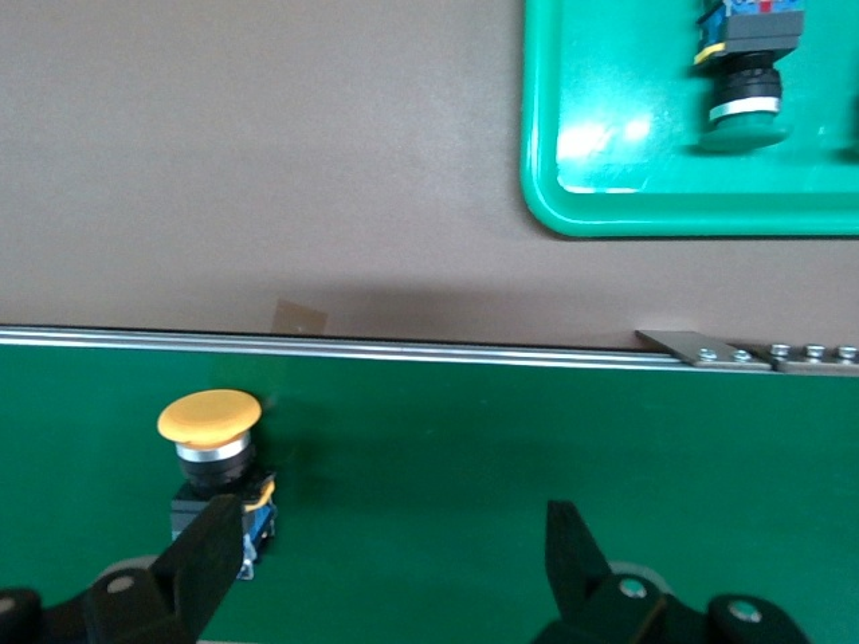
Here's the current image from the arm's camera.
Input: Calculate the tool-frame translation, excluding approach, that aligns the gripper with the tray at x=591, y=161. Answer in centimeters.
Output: Right by 9.5 cm and up by 13.1 cm.
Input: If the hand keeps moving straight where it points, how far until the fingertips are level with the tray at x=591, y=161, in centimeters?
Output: 12.1 cm.
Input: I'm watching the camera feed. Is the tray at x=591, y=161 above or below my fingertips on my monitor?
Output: Above.
